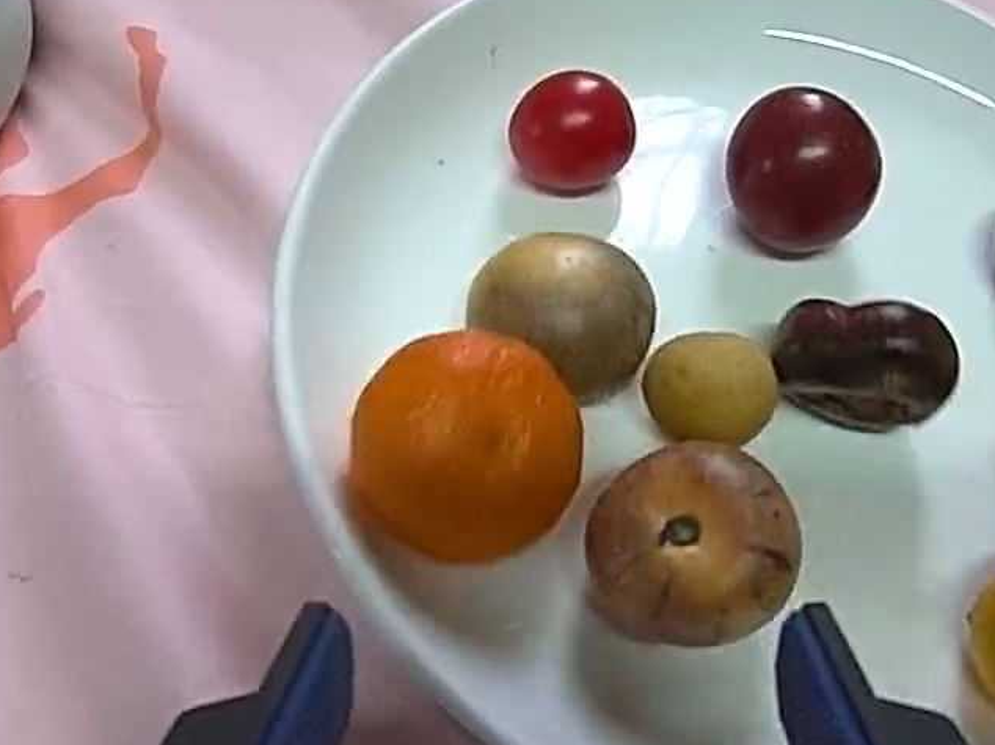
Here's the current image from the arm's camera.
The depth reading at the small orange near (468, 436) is eighteen centimetres.
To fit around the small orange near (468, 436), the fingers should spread four centimetres.
